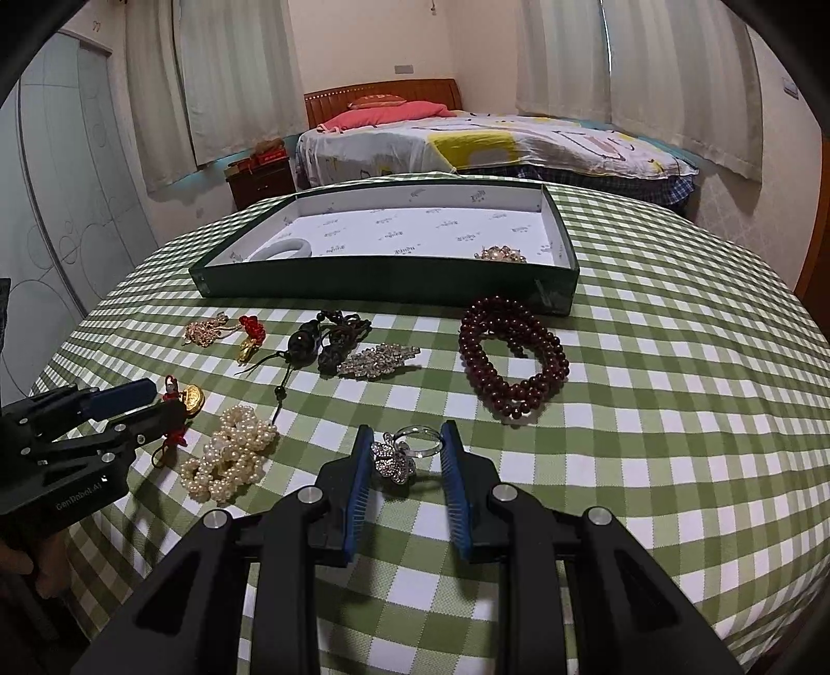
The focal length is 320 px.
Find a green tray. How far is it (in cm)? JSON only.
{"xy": [363, 283], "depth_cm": 20.7}
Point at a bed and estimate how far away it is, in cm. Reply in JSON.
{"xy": [493, 140], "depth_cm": 55.0}
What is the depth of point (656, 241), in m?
0.258
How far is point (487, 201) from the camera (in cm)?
32.5
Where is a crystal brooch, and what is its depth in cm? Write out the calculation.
Position in the image: (376, 359)
Opposite edges: (337, 371), (420, 352)
Apparent span = sqrt((420 - 337)^2 + (371 - 352)^2) = 85 px
Physical span ≈ 4.6 cm
Depth = focal length * physical span / apparent span = 320 * 4.6 / 85 = 17.3 cm
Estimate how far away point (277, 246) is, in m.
0.306
